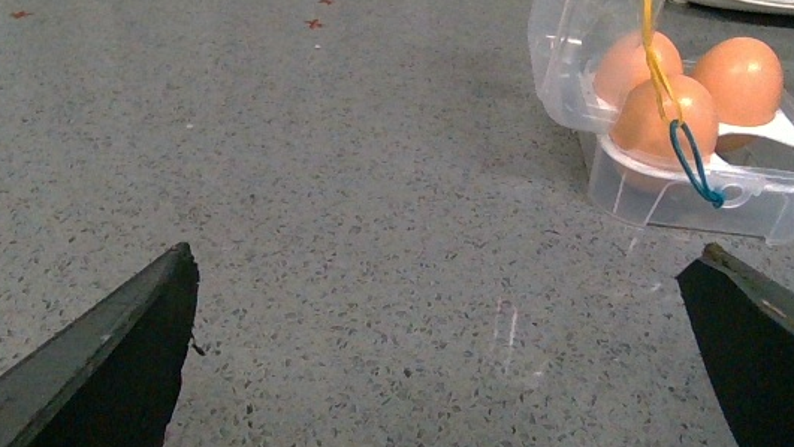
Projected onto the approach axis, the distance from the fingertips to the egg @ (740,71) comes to 178 millimetres.
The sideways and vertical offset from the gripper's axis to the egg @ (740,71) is 157 millimetres to the right and 41 millimetres down.
